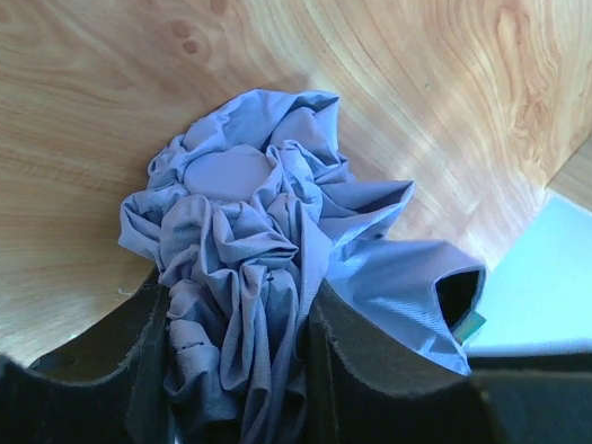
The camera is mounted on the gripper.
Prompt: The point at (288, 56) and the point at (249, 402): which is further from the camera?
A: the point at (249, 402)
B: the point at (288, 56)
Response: B

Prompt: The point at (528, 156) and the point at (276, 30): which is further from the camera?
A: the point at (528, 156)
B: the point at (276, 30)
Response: A

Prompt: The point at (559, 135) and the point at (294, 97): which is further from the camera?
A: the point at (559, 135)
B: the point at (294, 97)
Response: A

